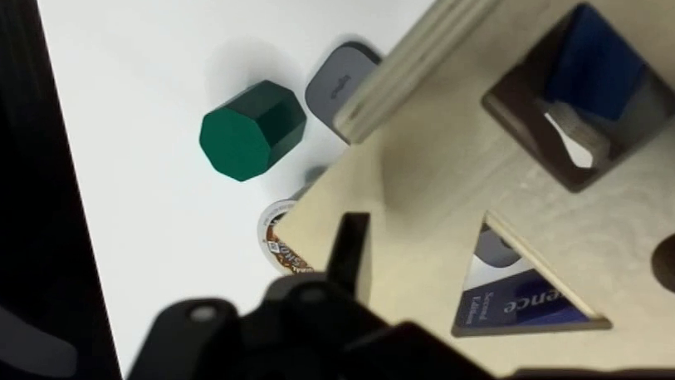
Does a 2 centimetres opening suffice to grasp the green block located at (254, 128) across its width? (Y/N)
N
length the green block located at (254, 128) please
around 5.2 centimetres
